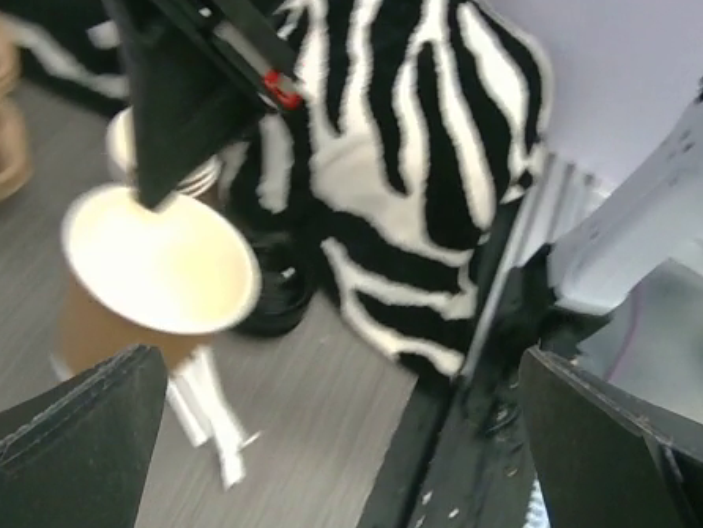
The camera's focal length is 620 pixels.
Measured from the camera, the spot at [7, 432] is 8.9 cm away.
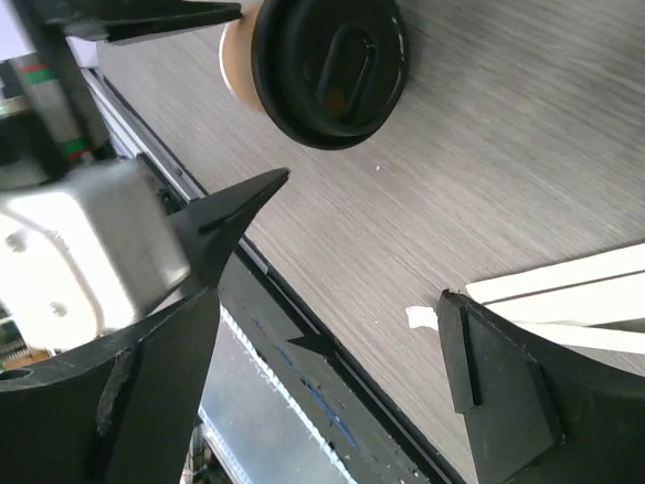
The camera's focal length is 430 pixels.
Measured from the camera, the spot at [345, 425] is 43.3 cm away.
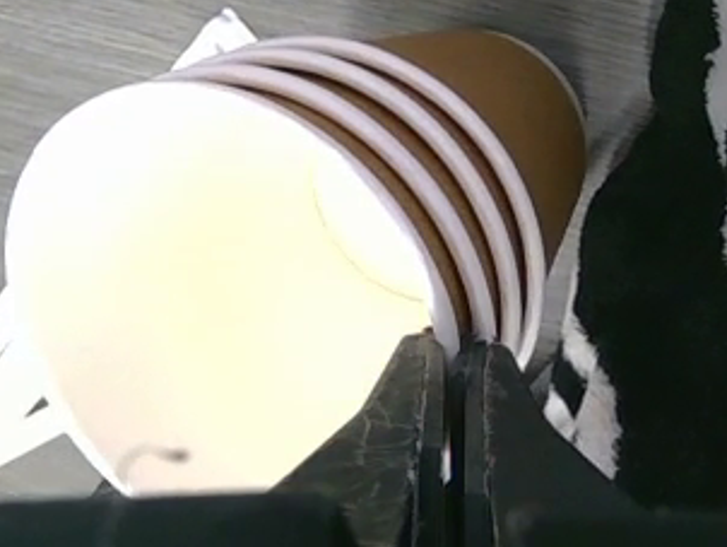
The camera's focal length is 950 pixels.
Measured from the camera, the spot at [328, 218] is 21.6 cm away.
